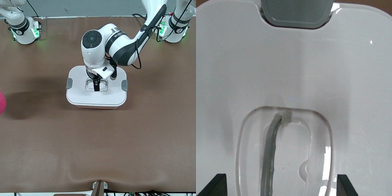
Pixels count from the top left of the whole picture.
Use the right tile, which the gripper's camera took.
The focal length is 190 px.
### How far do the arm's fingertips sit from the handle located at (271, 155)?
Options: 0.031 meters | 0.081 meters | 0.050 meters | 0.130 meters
0.031 meters

